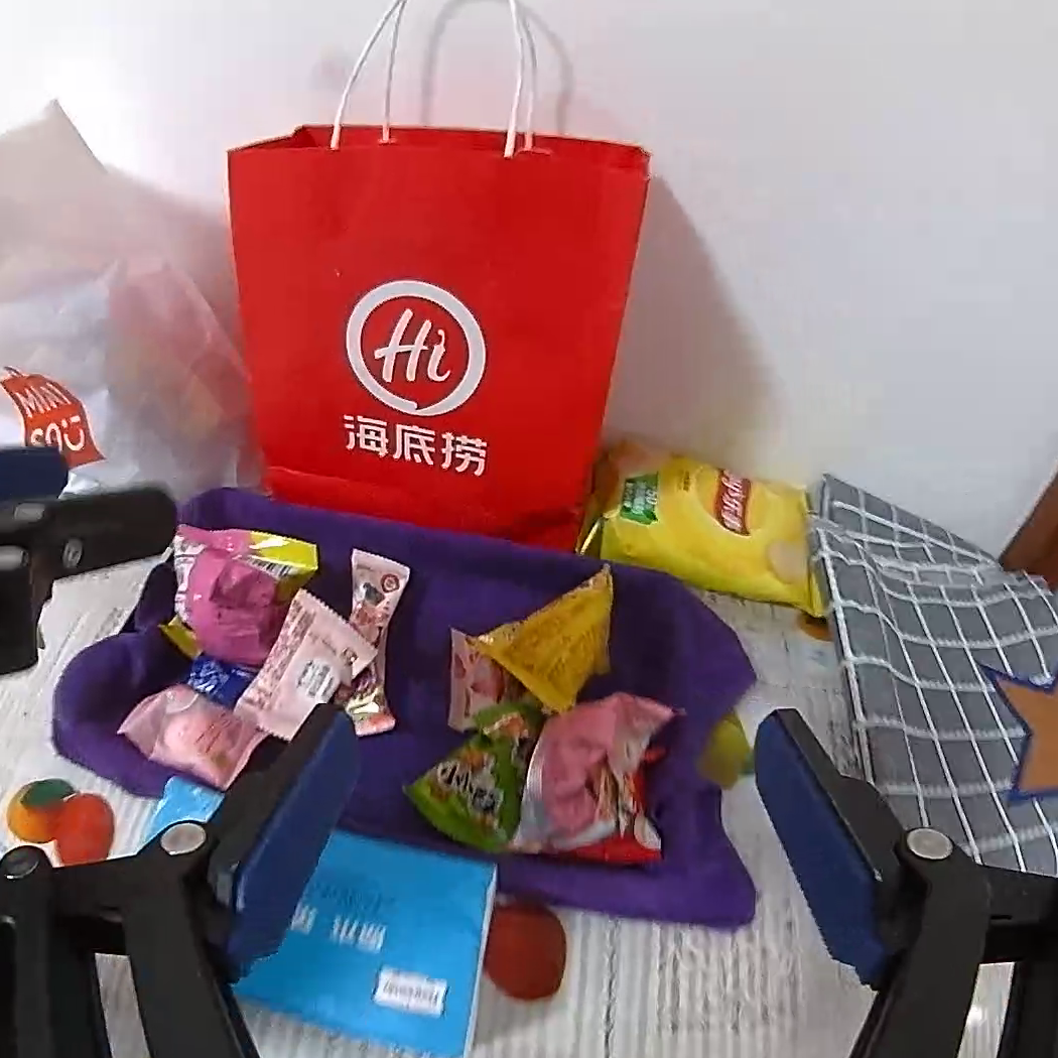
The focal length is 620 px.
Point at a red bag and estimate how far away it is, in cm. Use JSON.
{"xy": [434, 286], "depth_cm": 30.1}
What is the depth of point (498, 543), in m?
0.397
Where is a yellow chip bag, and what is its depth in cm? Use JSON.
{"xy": [725, 532], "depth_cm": 43.1}
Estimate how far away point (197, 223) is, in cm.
36.5
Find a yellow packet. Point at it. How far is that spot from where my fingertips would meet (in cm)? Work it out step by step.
Where the fingertips would meet: pixel (561, 722), depth ≈ 12.9 cm
Yellow packet: pixel (552, 650), depth ≈ 31.2 cm
Ahead = object depth − fingertip depth = 31.2 − 12.9 = 18.3 cm
Right of the fingertips ≈ -0.3 cm
Down from the fingertips ≈ 1.3 cm
Straight-line distance = √(ahead² + right² + down²) = √(18.3² + (-0.3)² + 1.3²) = 18.3 cm
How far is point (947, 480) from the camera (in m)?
0.484
